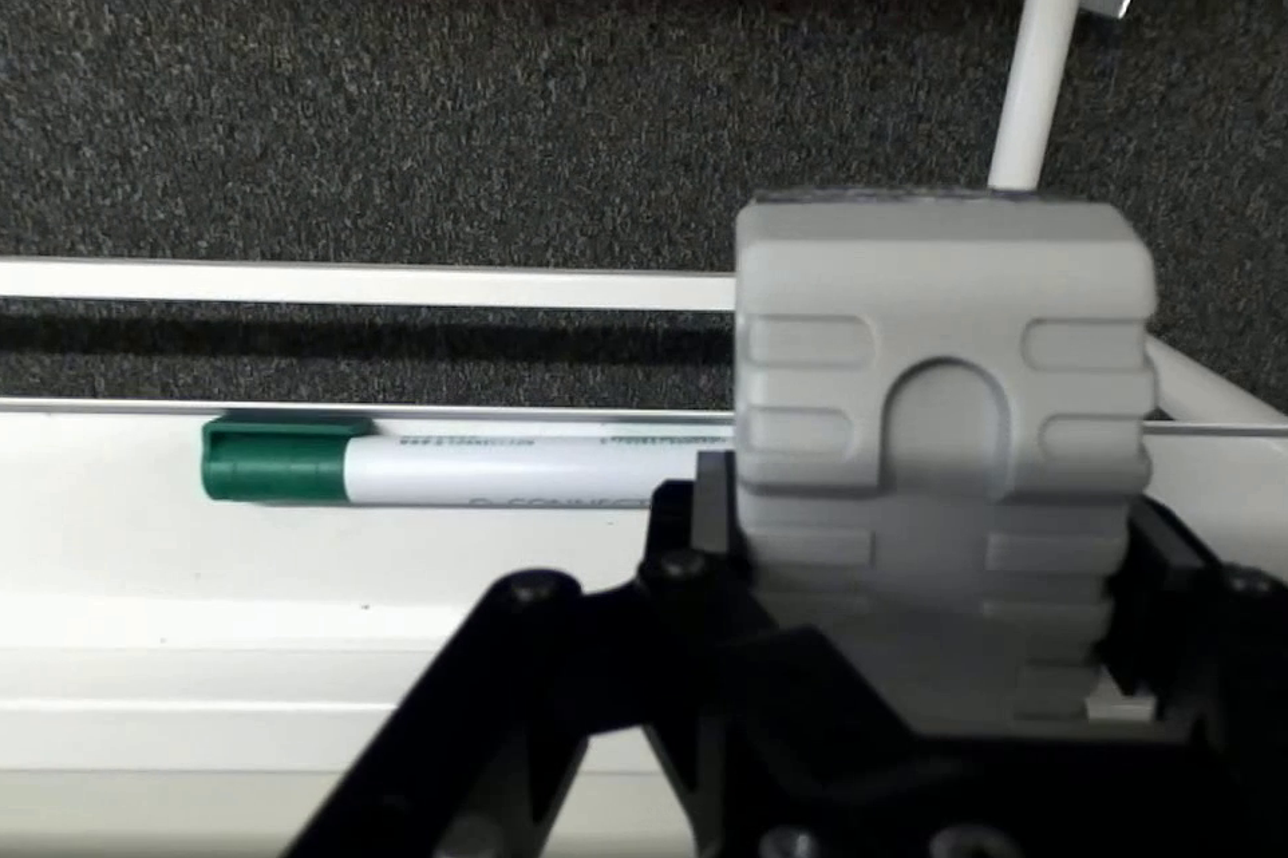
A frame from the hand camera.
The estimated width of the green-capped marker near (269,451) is 0.021m.
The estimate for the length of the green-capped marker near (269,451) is 0.034m.
